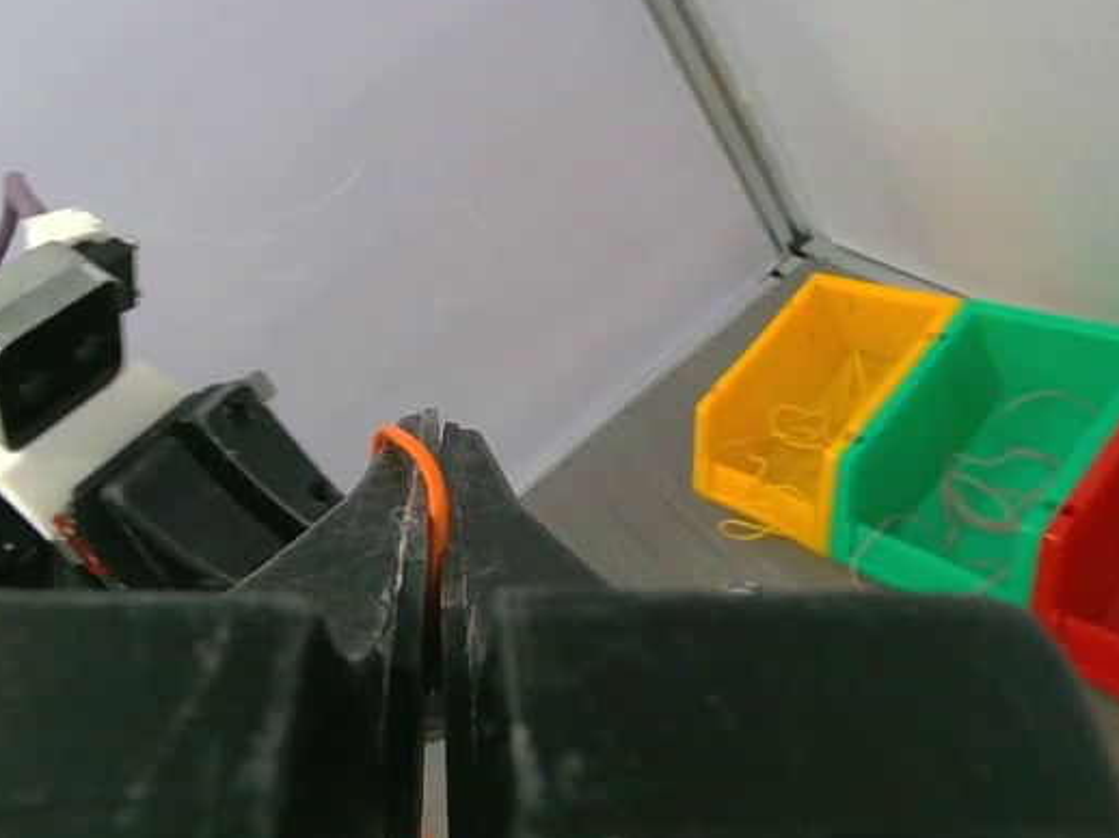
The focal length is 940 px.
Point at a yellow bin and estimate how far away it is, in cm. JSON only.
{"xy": [791, 402], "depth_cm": 68.5}
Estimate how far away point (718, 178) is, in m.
0.861
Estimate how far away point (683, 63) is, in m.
0.796
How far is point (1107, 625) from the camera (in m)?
0.478
